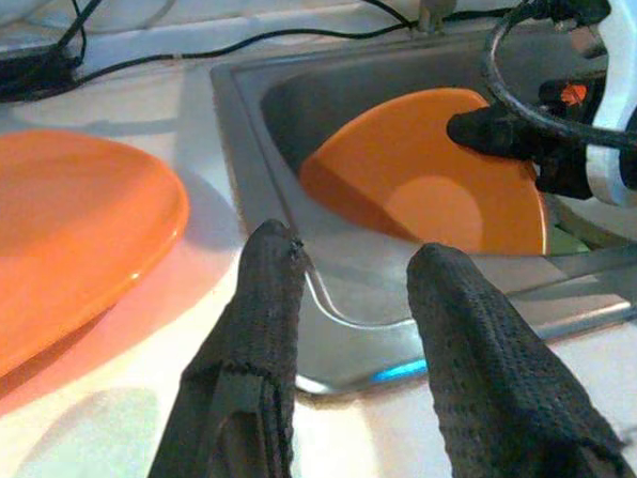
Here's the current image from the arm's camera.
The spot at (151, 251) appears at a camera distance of 7 in.
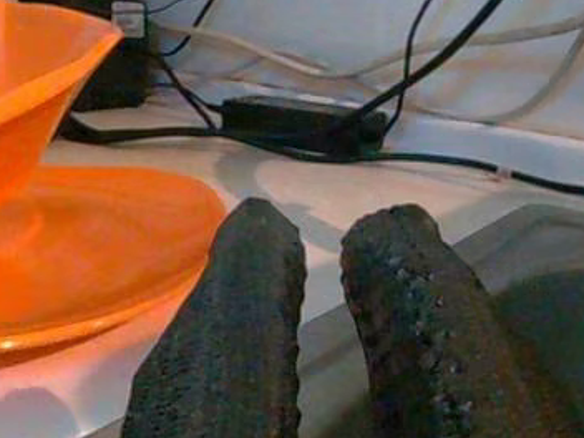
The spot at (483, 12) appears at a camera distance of 16 in.
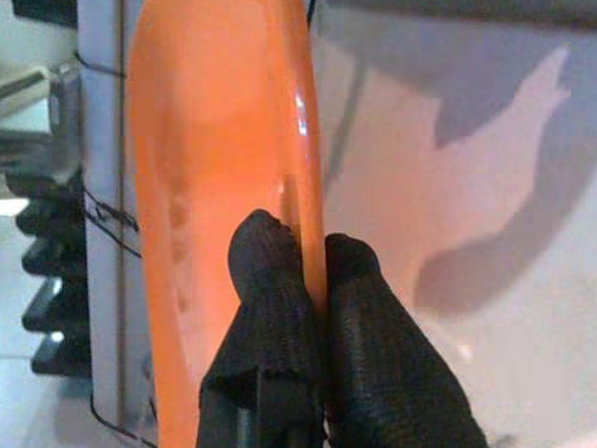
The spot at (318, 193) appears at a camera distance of 3 in.
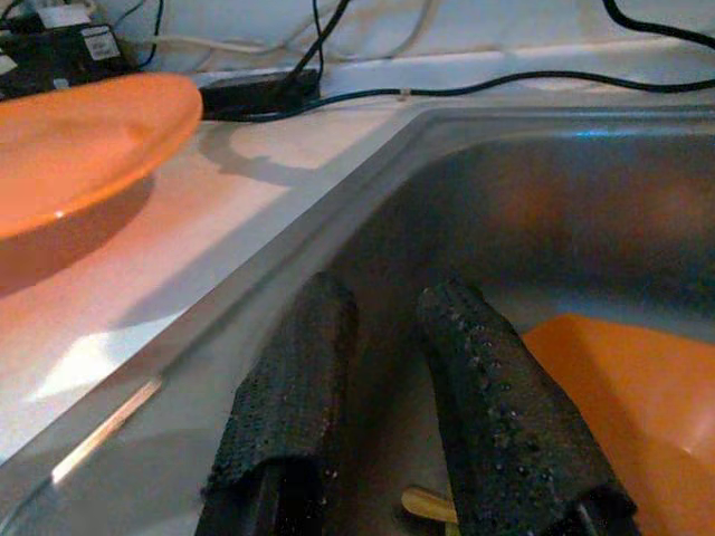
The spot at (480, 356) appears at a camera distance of 3 in.
